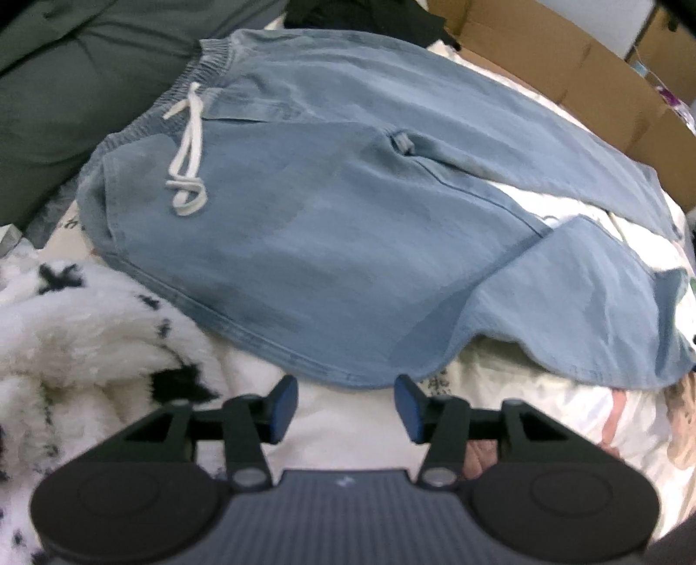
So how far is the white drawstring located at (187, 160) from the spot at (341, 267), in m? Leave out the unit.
0.210
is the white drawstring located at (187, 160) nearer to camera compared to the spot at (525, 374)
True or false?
false
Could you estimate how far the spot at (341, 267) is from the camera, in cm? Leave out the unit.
25.9
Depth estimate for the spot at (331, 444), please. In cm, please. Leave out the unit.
21.3
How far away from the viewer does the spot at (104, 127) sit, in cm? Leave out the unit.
28.6
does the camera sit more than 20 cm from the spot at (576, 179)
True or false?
true
